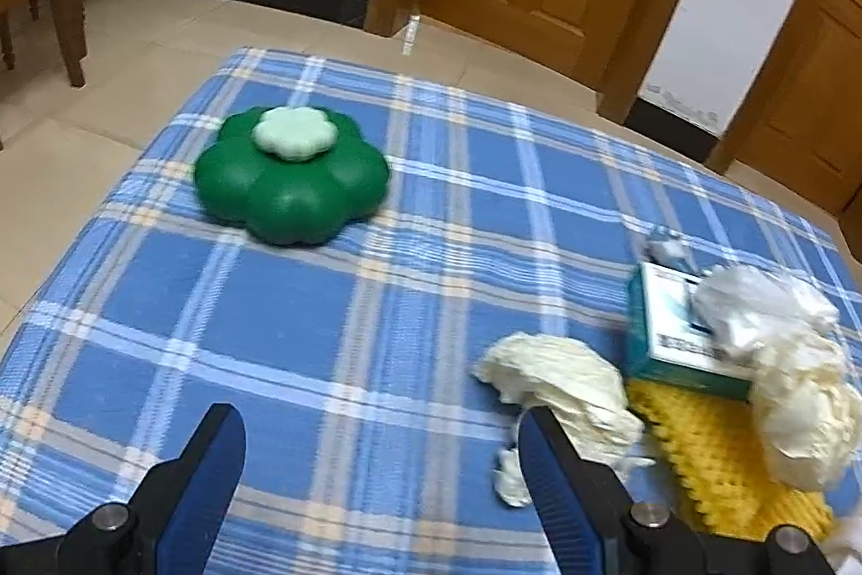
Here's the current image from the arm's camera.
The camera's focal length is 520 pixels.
In this gripper camera view, is the small green toy narrow enough to fit between fingers that open to 40 millimeters? Answer yes or no.
Answer:
No
Would moving the small green toy left or right bring it to the horizontal centre of the image?
Answer:
Right
